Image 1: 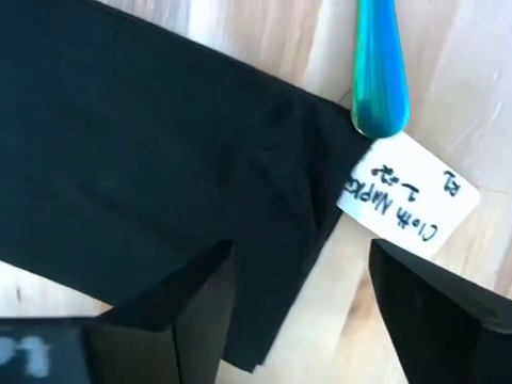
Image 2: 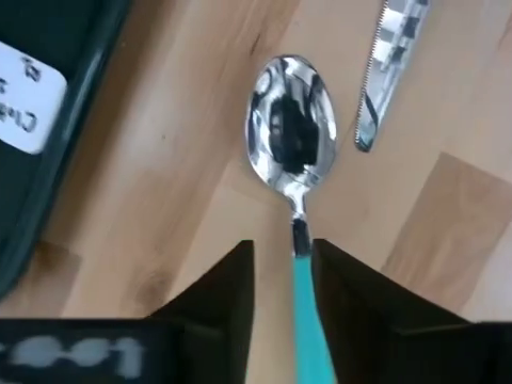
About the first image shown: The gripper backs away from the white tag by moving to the left.
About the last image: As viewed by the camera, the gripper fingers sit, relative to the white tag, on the right.
